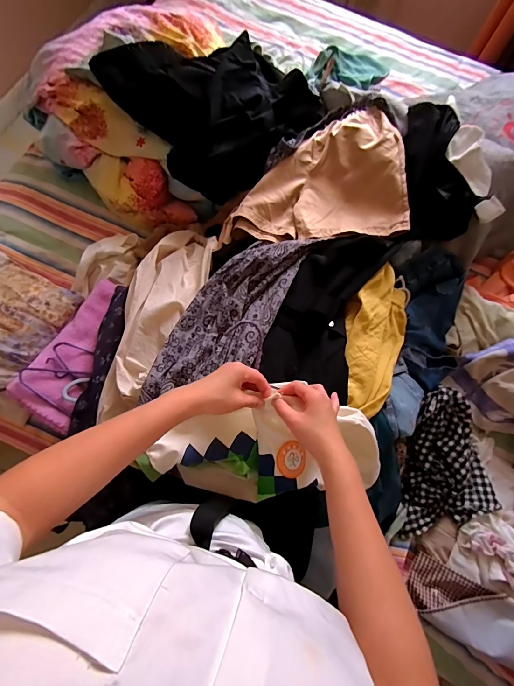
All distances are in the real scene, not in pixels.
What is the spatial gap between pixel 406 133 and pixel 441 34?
60.62 inches

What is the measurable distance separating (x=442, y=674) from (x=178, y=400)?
84.4cm

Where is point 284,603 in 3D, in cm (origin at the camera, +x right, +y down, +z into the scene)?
(1.9, 18.4, 23.9)

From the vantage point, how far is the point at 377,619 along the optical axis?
31.7 centimetres

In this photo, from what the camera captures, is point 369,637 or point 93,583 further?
point 369,637

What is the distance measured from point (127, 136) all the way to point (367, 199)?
587mm

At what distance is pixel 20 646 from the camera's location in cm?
16.0

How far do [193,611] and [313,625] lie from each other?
8.9 cm

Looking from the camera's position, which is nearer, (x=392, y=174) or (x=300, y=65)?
(x=392, y=174)

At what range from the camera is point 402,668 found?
0.957ft

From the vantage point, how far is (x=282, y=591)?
0.253 meters

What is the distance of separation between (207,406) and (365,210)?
22.69 inches

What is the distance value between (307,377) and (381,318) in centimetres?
20.1

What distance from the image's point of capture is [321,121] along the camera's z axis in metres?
0.815

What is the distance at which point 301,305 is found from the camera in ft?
2.131

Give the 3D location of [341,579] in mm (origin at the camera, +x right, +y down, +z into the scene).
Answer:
(87, 244, 349)

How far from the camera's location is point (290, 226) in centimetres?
77.2

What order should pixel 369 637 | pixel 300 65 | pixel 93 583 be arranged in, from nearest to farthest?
pixel 93 583, pixel 369 637, pixel 300 65

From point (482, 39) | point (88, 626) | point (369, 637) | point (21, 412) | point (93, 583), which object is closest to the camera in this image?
point (88, 626)

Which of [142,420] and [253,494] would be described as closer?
[142,420]

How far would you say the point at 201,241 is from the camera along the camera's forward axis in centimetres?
83.4

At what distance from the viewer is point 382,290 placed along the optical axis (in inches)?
27.01

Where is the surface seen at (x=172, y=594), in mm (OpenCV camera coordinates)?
(-49, 147, 198)
